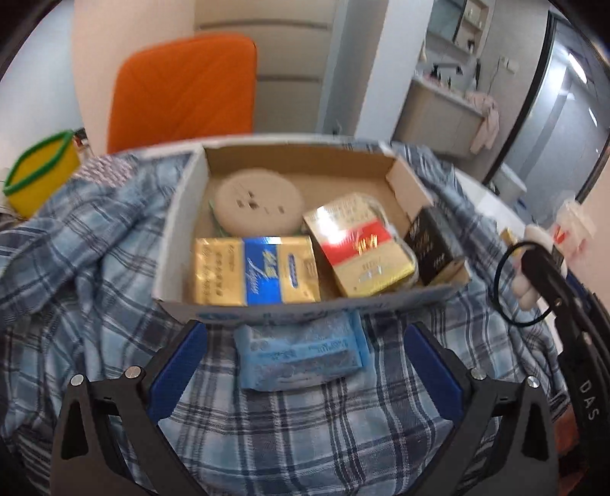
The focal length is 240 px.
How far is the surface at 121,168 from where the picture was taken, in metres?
It's roughly 0.235m from the lens.
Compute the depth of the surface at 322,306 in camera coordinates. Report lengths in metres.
0.142m or so.
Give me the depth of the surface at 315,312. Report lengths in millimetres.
About 148mm from the camera.
